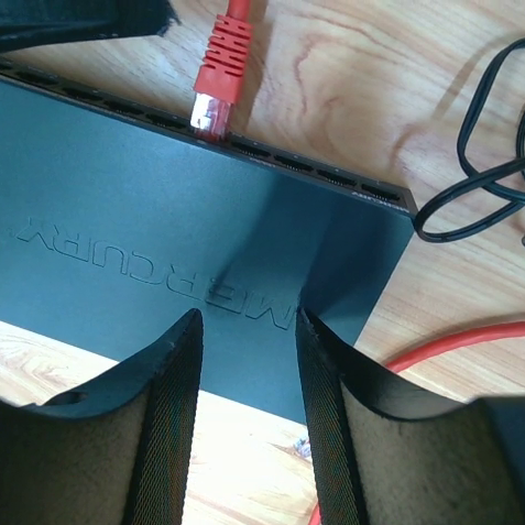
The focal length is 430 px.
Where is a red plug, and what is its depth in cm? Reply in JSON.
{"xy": [219, 79], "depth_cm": 12.5}
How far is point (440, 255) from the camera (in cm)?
15.6
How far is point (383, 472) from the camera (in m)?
0.057
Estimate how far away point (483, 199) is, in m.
0.144
